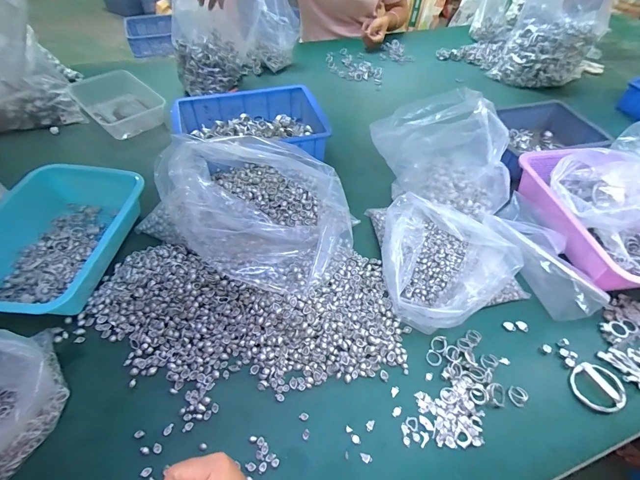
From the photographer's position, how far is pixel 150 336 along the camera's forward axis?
454 mm

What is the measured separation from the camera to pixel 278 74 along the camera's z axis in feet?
2.995

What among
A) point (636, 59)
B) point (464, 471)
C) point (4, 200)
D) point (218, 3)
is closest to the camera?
point (464, 471)

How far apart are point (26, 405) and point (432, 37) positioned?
1.324m

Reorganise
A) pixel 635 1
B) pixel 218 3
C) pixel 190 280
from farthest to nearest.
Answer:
pixel 635 1 → pixel 218 3 → pixel 190 280

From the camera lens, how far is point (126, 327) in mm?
466

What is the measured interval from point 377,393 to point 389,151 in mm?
396

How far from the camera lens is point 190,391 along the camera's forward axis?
1.355 feet

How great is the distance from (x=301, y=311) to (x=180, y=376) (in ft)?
0.582

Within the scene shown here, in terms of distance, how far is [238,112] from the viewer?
0.711 metres

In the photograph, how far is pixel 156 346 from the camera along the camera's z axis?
0.449 meters

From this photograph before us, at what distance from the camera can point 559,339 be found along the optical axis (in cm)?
46.6

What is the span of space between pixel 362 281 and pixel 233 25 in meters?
0.689

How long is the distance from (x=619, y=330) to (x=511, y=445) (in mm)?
251

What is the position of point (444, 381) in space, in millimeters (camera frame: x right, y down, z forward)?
(165, 188, 428)

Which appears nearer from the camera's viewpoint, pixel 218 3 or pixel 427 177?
pixel 427 177

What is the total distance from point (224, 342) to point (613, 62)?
4.733 feet

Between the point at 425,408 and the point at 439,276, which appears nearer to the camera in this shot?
the point at 425,408

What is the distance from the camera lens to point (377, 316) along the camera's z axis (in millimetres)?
483

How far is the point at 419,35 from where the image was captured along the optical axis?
1089 millimetres

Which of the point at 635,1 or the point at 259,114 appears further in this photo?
the point at 635,1

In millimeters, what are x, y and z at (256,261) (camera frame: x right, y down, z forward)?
(-97, 32, 492)

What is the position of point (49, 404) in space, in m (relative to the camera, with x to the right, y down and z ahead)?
(-0.327, 0.198, 0.391)
